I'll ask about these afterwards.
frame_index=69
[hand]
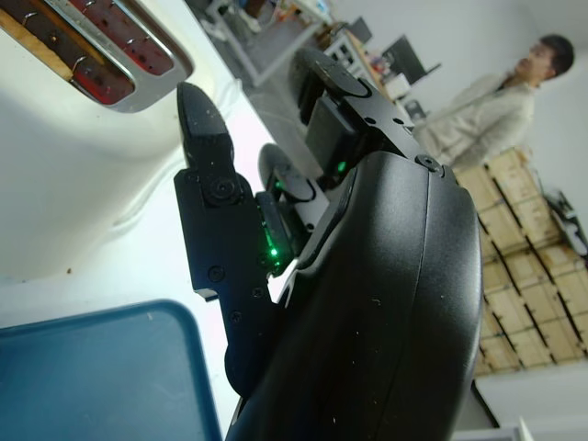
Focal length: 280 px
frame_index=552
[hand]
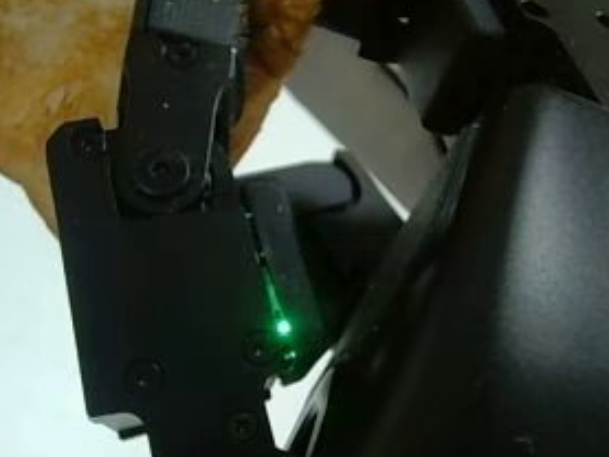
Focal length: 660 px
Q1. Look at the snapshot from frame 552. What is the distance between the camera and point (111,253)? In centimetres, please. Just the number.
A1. 7.6

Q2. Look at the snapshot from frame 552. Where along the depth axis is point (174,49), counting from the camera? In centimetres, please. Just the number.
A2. 8.6

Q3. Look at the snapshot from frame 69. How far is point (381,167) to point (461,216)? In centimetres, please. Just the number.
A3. 2.4

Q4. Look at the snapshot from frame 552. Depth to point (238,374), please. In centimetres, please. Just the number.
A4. 7.2

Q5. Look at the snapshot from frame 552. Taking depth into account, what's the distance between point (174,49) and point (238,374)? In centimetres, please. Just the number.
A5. 4.3

